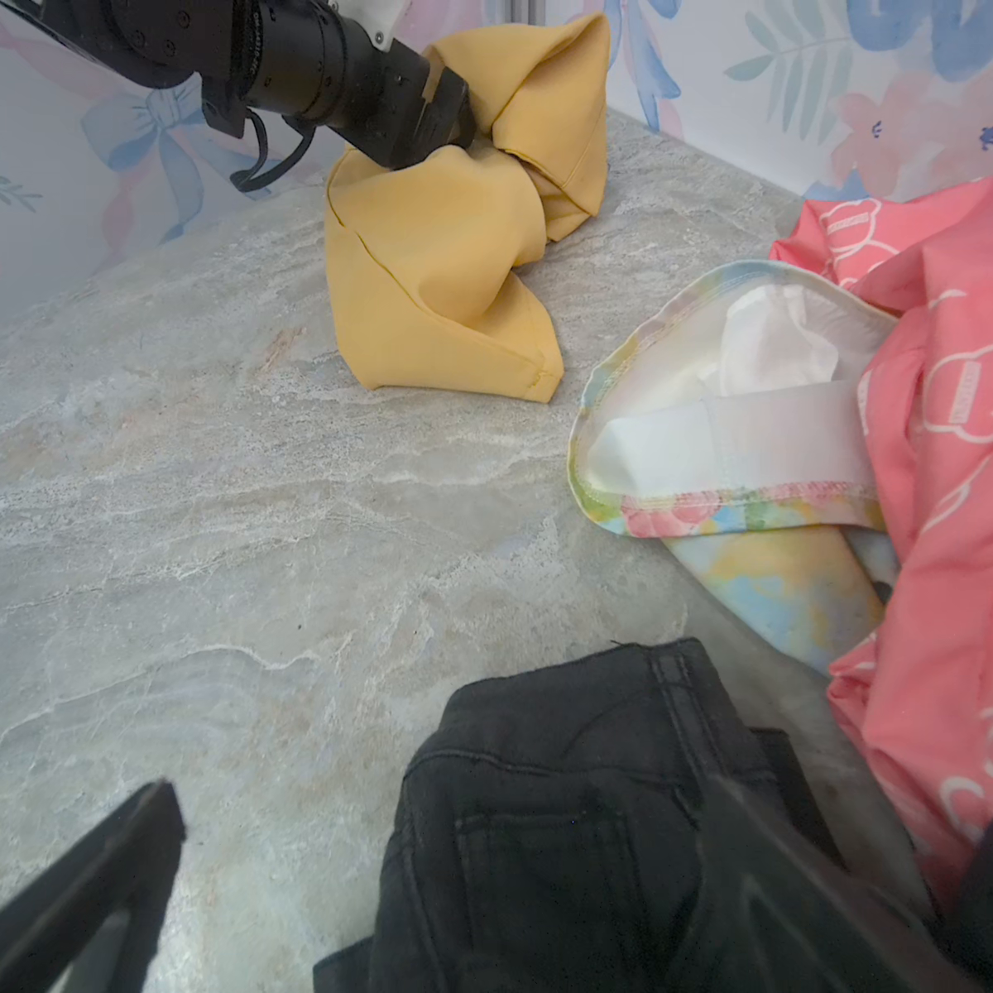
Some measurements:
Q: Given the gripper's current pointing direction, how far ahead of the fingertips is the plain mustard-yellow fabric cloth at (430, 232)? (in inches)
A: 12.1 inches or so.
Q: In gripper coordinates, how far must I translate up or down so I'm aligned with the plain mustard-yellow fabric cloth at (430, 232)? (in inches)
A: Go 2.7 inches up.
